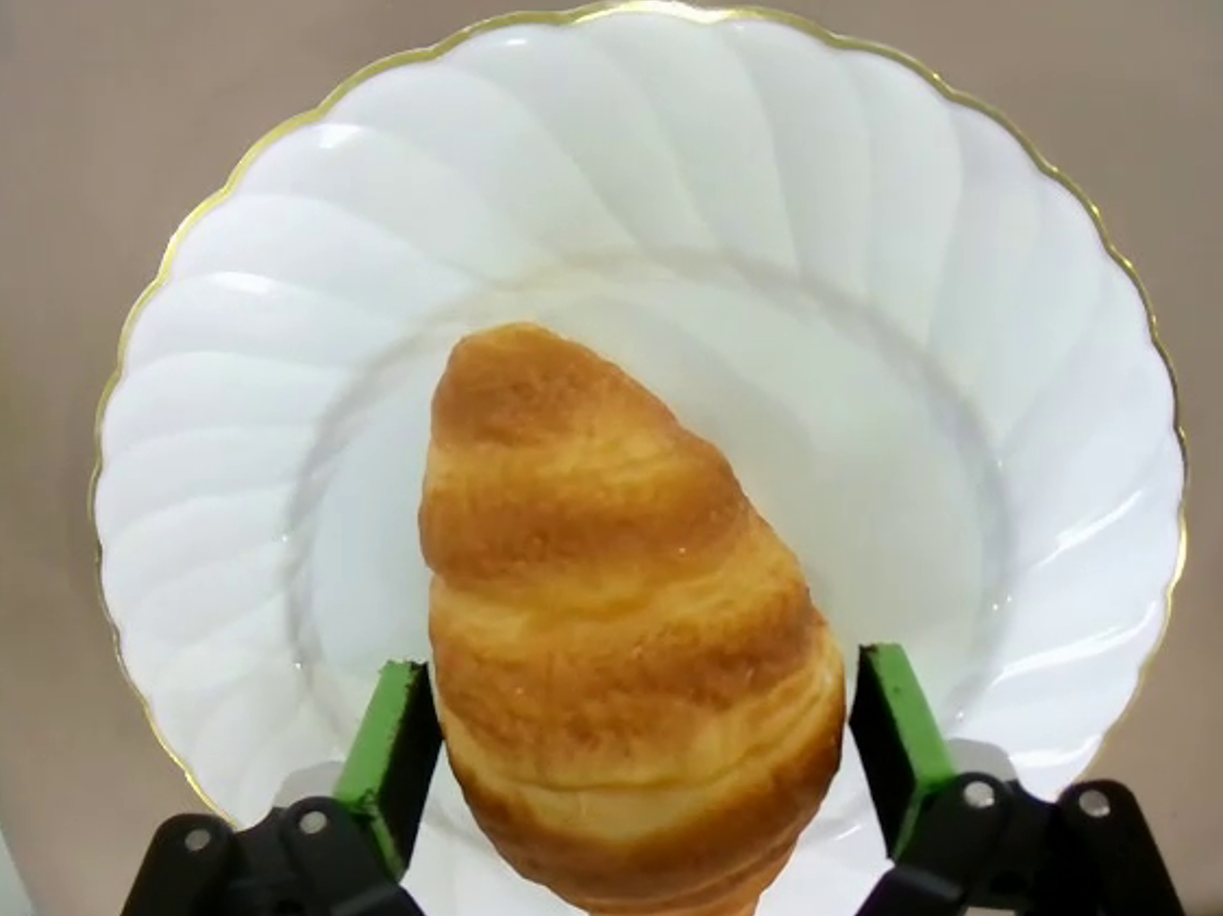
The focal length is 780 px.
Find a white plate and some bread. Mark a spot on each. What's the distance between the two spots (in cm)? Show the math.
White plate: at (995, 314), depth ≈ 11.9 cm
Bread: at (614, 651), depth ≈ 10.7 cm
Offset in the image plane ≈ 8.2 cm
Depth offset = 11.9 - 10.7 = 1.2 cm
Distance = √(offset in the image plane² + depth offset²) = √(8.2² + 1.2²) = 8.3 cm
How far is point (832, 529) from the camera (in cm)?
13.8
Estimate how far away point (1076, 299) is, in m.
0.12
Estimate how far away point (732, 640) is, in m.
0.11
